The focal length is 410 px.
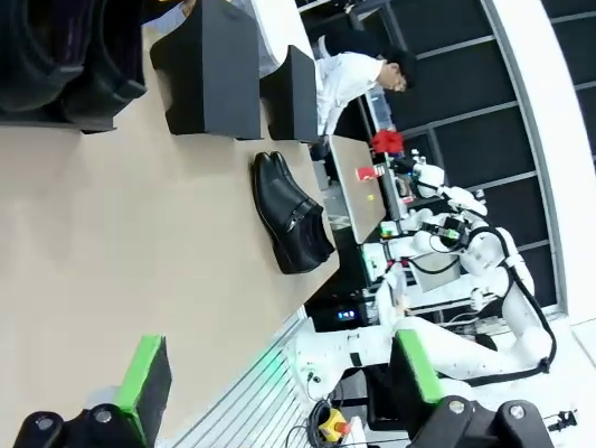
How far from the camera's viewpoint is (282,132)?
99.7 centimetres

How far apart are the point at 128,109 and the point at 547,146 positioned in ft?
14.452

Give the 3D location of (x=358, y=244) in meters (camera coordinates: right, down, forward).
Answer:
(0.318, 0.108, 2.119)

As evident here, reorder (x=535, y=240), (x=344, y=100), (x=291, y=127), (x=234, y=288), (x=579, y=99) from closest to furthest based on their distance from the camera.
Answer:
1. (x=234, y=288)
2. (x=291, y=127)
3. (x=344, y=100)
4. (x=579, y=99)
5. (x=535, y=240)

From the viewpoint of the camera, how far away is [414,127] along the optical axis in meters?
4.573

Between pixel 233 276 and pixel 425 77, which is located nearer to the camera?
pixel 233 276

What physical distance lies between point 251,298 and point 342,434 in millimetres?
669

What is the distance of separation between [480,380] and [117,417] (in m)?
1.012

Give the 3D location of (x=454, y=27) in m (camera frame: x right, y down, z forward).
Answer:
(1.840, -2.284, 4.117)

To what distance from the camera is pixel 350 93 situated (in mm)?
2476

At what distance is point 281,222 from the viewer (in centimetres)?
82.4

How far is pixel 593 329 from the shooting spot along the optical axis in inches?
133.75

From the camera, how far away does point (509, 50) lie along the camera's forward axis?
3792 mm

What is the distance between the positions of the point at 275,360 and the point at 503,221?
4135 mm

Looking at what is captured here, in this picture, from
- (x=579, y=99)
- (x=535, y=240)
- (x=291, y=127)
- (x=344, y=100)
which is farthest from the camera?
(x=535, y=240)

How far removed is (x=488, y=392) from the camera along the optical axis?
0.877 m

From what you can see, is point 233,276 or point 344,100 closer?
point 233,276

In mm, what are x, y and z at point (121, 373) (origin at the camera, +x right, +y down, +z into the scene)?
(-196, 167, 402)

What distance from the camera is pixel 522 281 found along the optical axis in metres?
1.051

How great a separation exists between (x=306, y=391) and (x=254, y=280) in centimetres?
50.4

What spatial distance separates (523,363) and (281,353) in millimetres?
644

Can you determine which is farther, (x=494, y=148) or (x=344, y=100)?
(x=494, y=148)

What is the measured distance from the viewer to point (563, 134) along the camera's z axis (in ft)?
12.023
